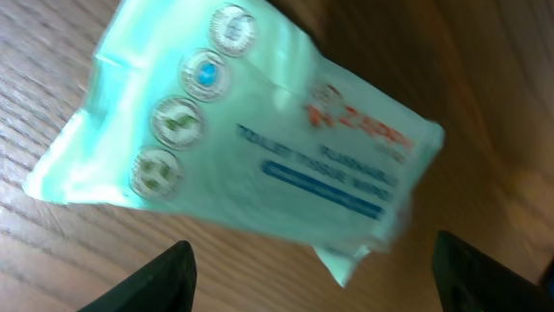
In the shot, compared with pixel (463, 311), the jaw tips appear higher.
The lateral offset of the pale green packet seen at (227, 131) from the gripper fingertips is 1 in to the left.
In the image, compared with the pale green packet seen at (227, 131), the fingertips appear lower.
